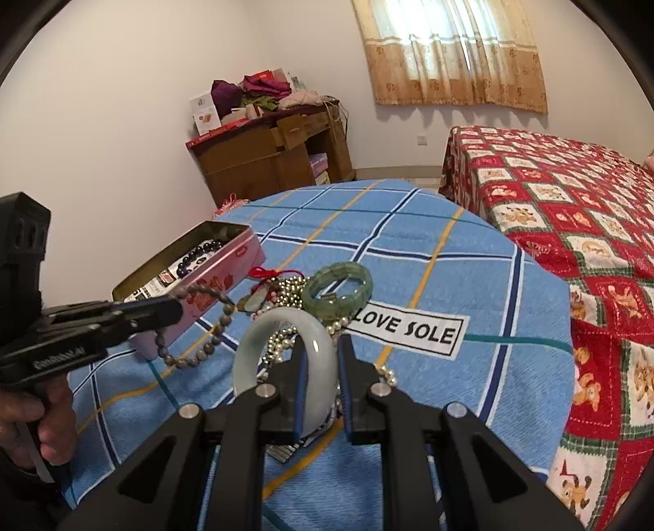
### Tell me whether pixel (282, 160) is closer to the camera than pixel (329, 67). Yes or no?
Yes

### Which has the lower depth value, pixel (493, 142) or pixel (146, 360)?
Pixel (146, 360)

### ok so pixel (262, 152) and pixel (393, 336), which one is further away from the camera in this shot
Pixel (262, 152)

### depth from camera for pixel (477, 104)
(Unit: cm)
132.9 centimeters

